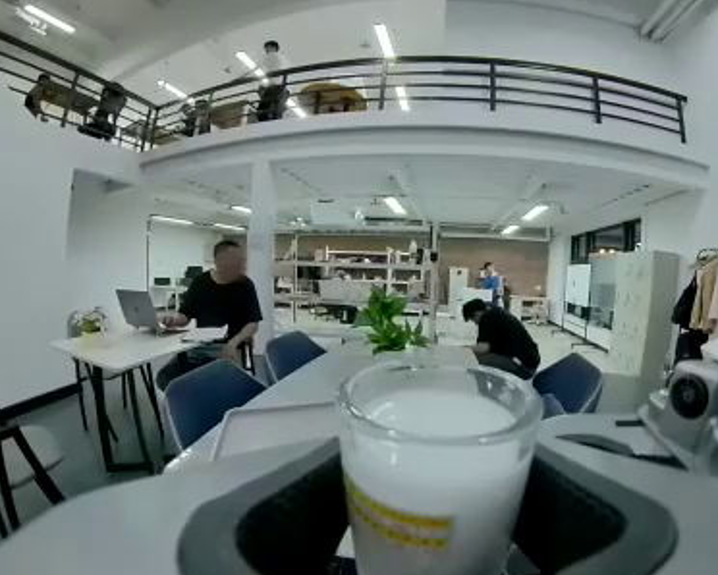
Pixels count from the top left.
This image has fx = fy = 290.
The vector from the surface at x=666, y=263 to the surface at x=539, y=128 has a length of 2.47 m.
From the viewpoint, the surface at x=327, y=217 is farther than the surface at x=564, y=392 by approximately 2.42 m.
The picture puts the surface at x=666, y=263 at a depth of 2.42 m.
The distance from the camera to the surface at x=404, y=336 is 0.99 m.
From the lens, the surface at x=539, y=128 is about 2.41 m away.
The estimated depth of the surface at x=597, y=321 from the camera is 4.28 m.
